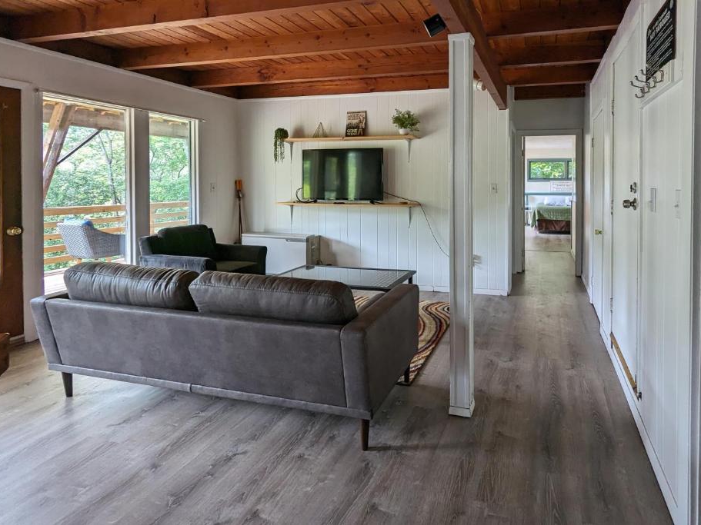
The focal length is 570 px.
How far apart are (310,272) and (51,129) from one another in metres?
2.53

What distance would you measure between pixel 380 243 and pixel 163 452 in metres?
4.64

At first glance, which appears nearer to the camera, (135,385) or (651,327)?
(651,327)

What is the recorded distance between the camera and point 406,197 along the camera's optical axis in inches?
267

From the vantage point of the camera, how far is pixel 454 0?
8.70 feet

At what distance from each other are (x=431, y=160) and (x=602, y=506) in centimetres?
493

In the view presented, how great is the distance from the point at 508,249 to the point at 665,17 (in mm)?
4320

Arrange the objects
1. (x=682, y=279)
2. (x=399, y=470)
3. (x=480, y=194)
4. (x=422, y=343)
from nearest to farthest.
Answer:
1. (x=682, y=279)
2. (x=399, y=470)
3. (x=422, y=343)
4. (x=480, y=194)

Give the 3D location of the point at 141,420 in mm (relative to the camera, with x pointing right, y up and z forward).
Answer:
(-1095, -825, 2959)

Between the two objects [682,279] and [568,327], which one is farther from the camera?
[568,327]

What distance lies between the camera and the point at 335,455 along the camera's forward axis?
261 cm

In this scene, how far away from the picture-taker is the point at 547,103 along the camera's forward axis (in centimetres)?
769

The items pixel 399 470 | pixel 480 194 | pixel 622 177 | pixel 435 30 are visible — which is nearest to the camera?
pixel 399 470

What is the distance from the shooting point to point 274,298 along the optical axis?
105 inches

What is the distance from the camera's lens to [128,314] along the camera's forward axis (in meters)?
2.89

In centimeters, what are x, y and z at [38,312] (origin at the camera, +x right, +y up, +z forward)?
(-173, -28, 312)

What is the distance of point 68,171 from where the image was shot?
489 centimetres

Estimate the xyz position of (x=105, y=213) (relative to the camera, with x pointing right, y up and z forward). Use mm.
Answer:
(-2299, 463, 5307)

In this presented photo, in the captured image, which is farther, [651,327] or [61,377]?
[61,377]

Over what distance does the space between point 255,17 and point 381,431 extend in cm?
281

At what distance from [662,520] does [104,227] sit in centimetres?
487

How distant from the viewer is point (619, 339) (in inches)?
144

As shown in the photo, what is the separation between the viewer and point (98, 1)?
3.93m
